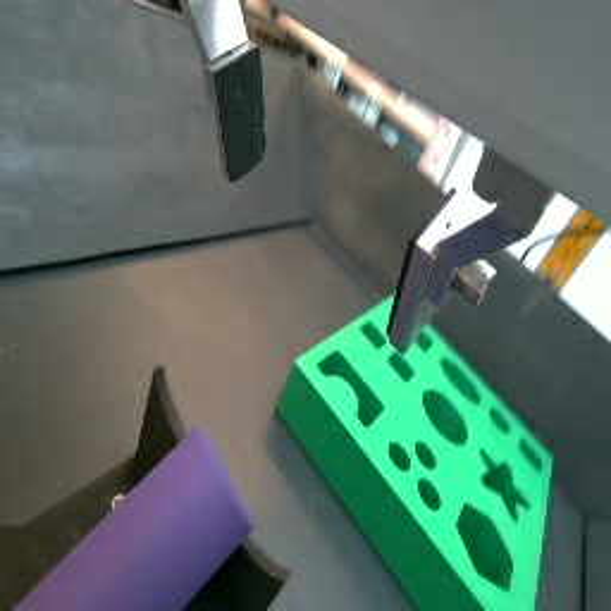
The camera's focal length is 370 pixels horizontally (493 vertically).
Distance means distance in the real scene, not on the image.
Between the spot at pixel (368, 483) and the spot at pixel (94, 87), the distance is 0.388 meters.
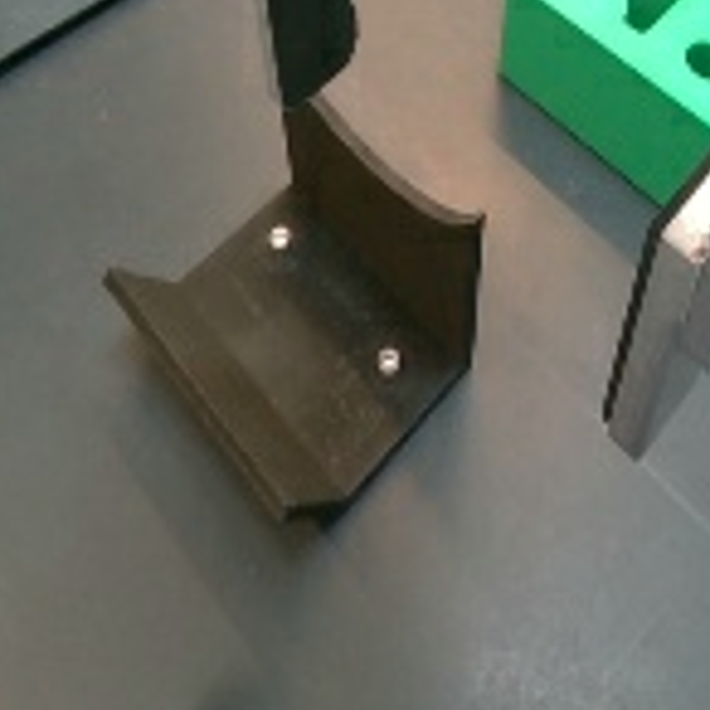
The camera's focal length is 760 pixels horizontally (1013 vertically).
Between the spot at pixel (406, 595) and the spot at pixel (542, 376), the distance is 0.099 meters.
